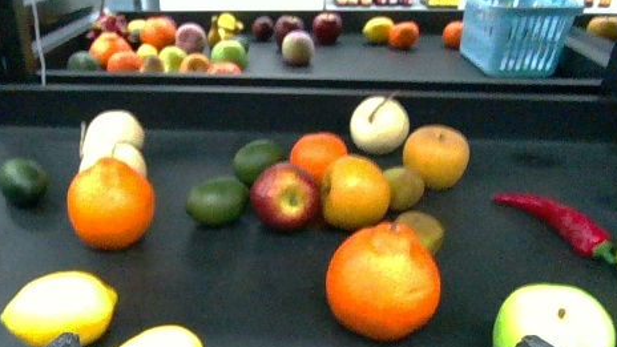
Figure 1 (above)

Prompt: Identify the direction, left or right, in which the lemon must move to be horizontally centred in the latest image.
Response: Right

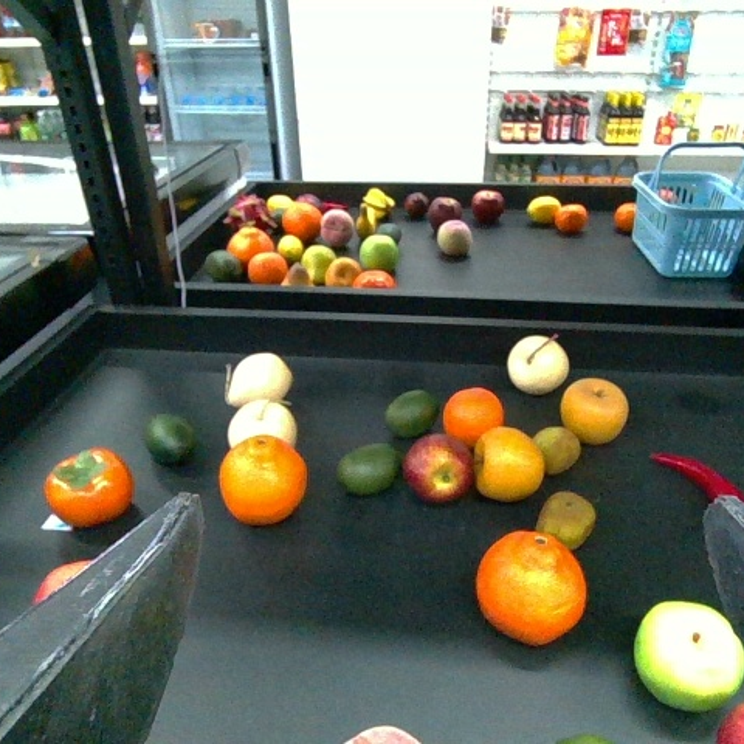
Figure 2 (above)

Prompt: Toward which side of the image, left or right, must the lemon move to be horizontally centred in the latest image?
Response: Left

